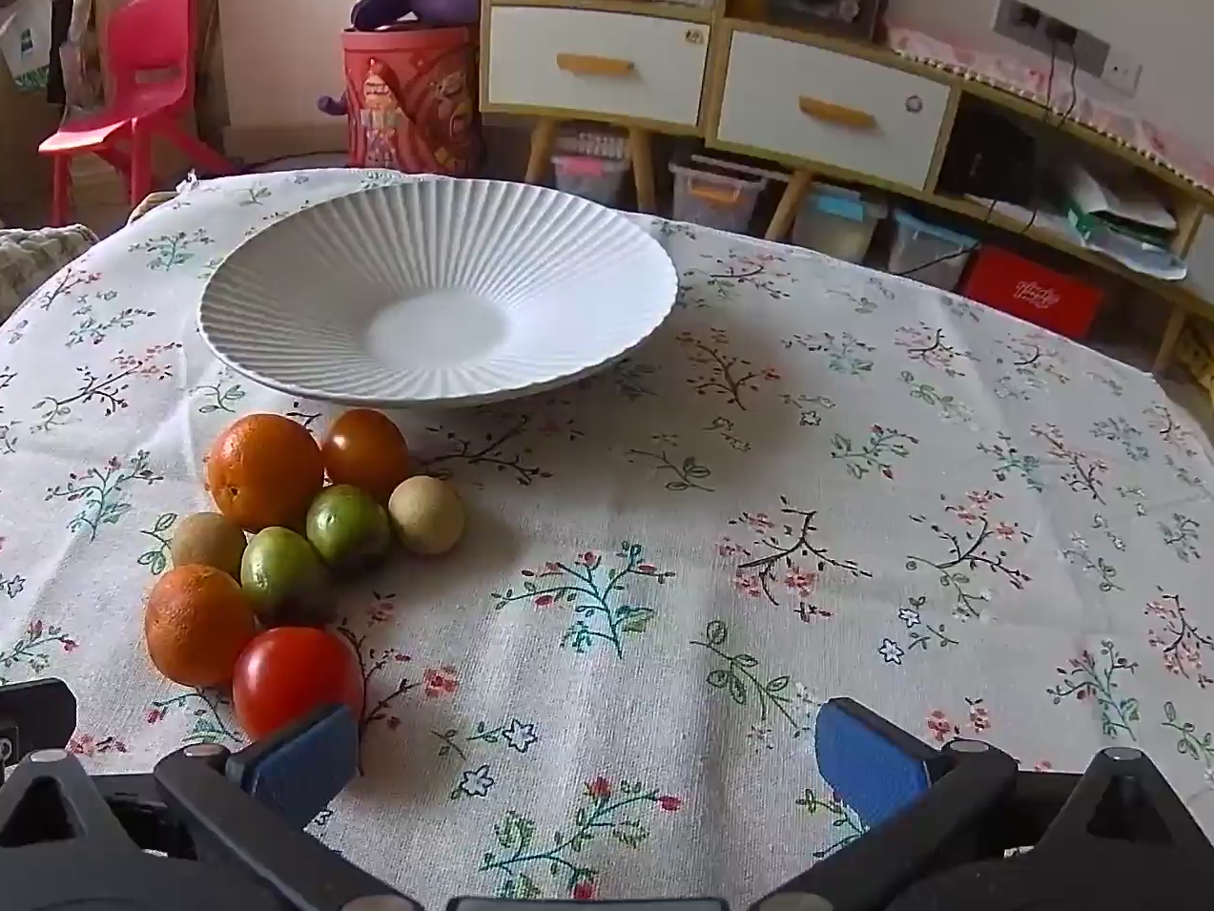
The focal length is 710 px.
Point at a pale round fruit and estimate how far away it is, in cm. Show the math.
Pixel: (424, 505)
Opposite edges: (414, 476), (441, 552)
Span in pixels = √((441 − 414)² + (552 − 476)²) = 81 px
Actual span ≈ 2.6 cm
Distance from the camera = focal length × actual span ÷ span in pixels = 710 × 2.6 ÷ 81 = 22.8 cm
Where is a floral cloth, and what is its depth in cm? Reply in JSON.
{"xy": [895, 496], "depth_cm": 27.3}
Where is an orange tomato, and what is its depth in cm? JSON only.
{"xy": [365, 453], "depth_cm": 22.8}
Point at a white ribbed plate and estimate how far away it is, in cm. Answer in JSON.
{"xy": [413, 294], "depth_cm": 32.9}
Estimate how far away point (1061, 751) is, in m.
0.20
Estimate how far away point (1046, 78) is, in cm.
81.0
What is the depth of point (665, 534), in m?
0.24
